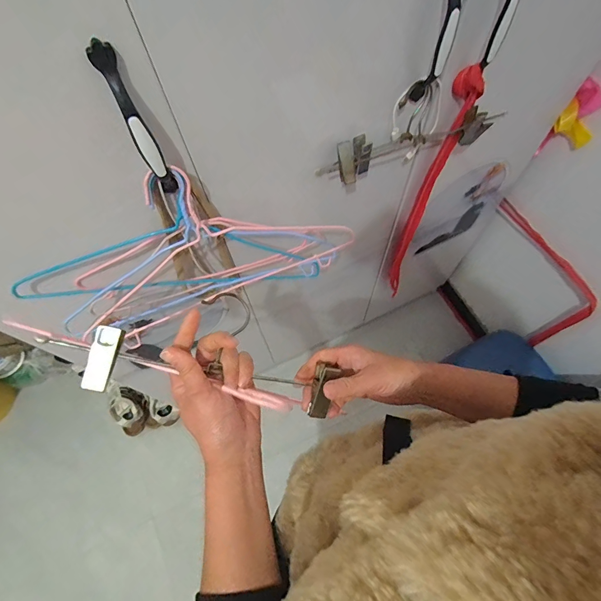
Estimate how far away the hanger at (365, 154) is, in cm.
57.3
